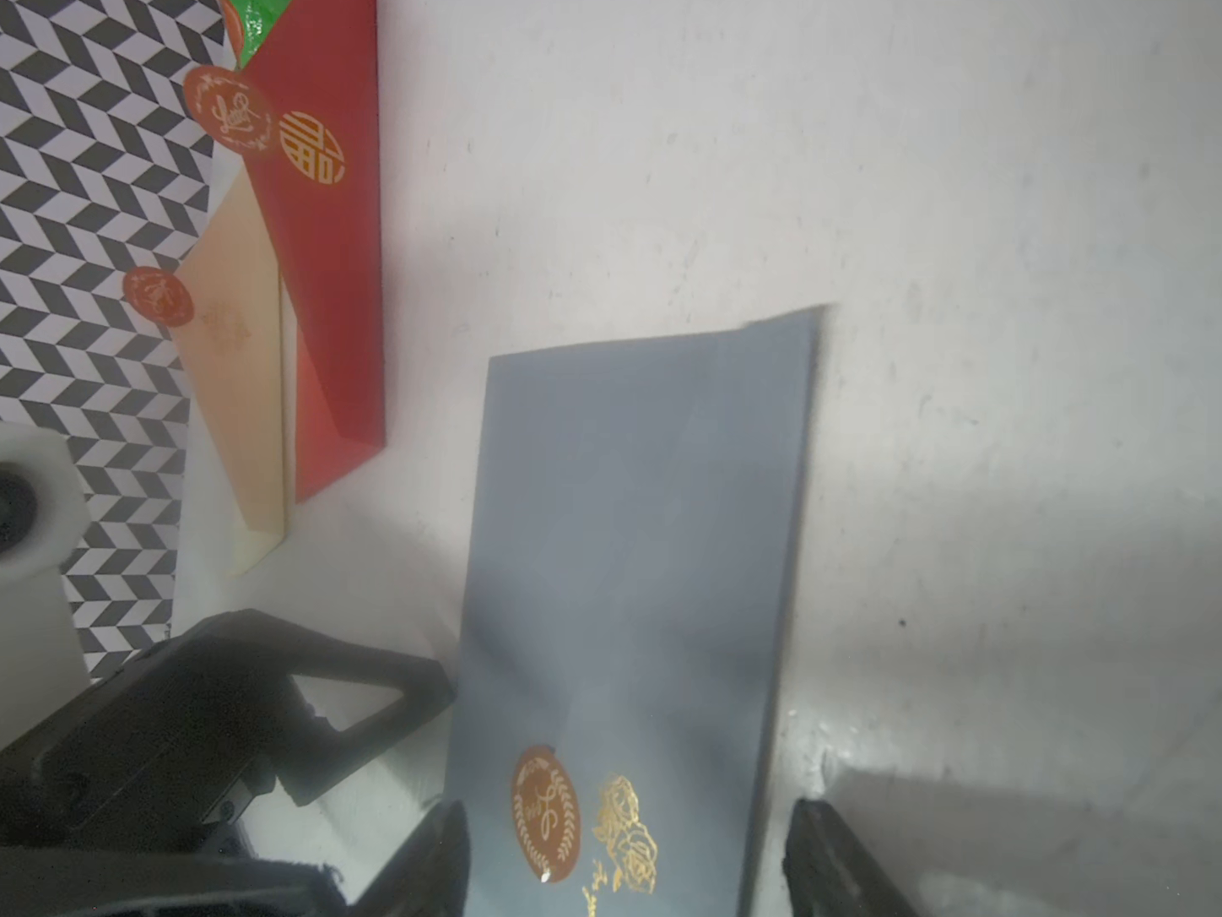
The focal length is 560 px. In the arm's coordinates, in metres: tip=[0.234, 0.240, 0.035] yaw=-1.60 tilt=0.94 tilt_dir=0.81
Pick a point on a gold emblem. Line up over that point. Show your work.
Gold emblem: pixel (620, 830)
Spot straight below the gripper: (691, 786)
Offset right in the image ≈ -0.020 m
Offset up in the image ≈ -0.014 m
Image right, in the arm's axes = (cos(yaw), sin(yaw)) = (cos(-1.60), sin(-1.60)) = (-0.029, -1.000)
Image up, in the arm's axes = (-sin(yaw), cos(yaw)) = (1.000, -0.029)
Move = offset right × image right + offset up × image up = -0.020 × (-0.029, -1.000) + (-0.014) × (1.000, -0.029) = (-0.013, 0.020) m
New position = tip + move = (0.234, 0.240) + (-0.013, 0.020) = (0.221, 0.260) m
Length of the move = √((-0.013)² + 0.020²) = 0.024 m
Already lined up (within 0.02 m)? 0.024 ≥ 0.02, so no
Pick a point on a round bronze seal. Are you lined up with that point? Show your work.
Round bronze seal: pixel (542, 788)
Spot straight below the gripper: (691, 786)
Offset right in the image ≈ -0.047 m
Offset up in the image ≈ -0.012 m
Image right, in the arm's axes = (cos(yaw), sin(yaw)) = (cos(-1.60), sin(-1.60)) = (-0.029, -1.000)
Image up, in the arm's axes = (-sin(yaw), cos(yaw)) = (1.000, -0.029)
Move = offset right × image right + offset up × image up = -0.047 × (-0.029, -1.000) + (-0.012) × (1.000, -0.029) = (-0.011, 0.047) m
New position = tip + move = (0.234, 0.240) + (-0.011, 0.047) = (0.223, 0.287) m
Length of the move = √((-0.011)² + 0.047²) = 0.048 m
Lined up (within 0.02 m)? 0.048 ≥ 0.02, so no
